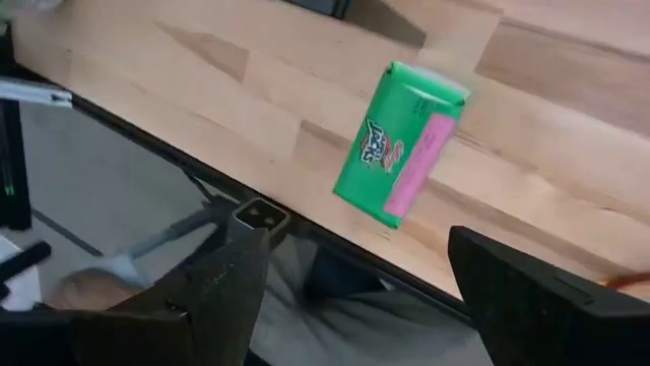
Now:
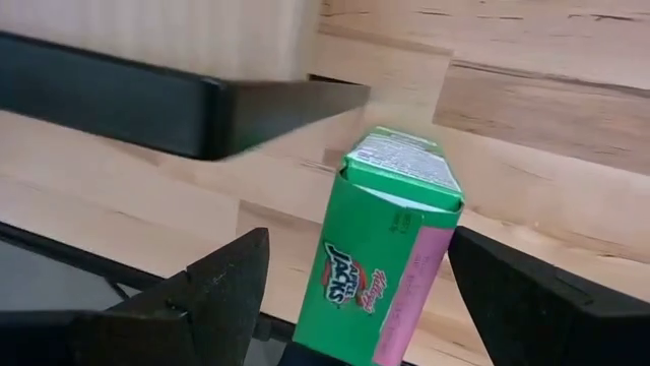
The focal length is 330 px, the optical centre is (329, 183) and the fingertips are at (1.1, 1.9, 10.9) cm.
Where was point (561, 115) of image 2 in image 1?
[590, 78]
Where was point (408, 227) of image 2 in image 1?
[424, 110]
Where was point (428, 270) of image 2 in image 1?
[433, 146]
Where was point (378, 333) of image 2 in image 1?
[391, 188]
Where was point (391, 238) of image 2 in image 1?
[412, 118]
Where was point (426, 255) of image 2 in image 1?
[433, 134]
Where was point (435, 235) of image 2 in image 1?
[441, 121]
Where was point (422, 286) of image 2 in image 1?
[428, 157]
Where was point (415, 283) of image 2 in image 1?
[423, 154]
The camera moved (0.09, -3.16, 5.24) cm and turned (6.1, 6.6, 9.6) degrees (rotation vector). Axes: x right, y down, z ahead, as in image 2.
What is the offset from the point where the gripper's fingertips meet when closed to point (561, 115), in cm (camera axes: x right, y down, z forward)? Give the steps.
In image 1: (590, 78)
Lens distortion: small
Corrected for the turn = (590, 78) rotated by (-6.1, -6.6, -9.6) degrees = (511, 87)
Disparity in x = 511 - 561 = -50 px
Pixels from centre = 511 - 329 = 182 px
Depth = (focal length × move right - pixels from centre × move ahead) / disparity = (330 × 0.09 - 182 × 5.24) / (-50) = (29.7 - 953.68) / (-50) = -923.98 / (-50) = 18.5 cm
Right of the camera = (x - centre x) × depth / focal length = (561 - 329) × 18.5 / 330 = 13.0 cm
Down from the camera = (y - centre y) × depth / focal length = (115 - 183) × 18.5 / 330 = -3.8 cm
From the fingertips = (right, down, depth) - fingertips = (13.0, -3.8, 18.5) - (1.1, 1.9, 10.9) = (11.9, -5.7, 7.6) cm
Between the fingers? no
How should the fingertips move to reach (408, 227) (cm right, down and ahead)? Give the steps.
In image 1: (424, 110)
Lens distortion: small
Corrected for the turn = (424, 110) rotated by (-6.1, -6.6, -9.6) degrees = (373, 136)
Disparity in y = 136 - 227 = -91 px
Pixels from centre = 136 - 183 = -47 px
Depth = (focal length × move down - pixels from centre × move ahead) / disparity = (330 × (-3.16) - (-47) × 5.24) / (-91) = (-1042.8 - (-246.28)) / (-91) = -796.52 / (-91) = 8.8 cm
Right of the camera = (x - centre x) × depth / focal length = (408 - 329) × 8.8 / 330 = 2.1 cm
Down from the camera = (y - centre y) × depth / focal length = (227 - 183) × 8.8 / 330 = 1.2 cm
From the fingertips = (right, down, depth) - fingertips = (2.1, 1.2, 8.8) - (1.1, 1.9, 10.9) = (1.0, -0.7, -2.1) cm
Between the fingers? maybe
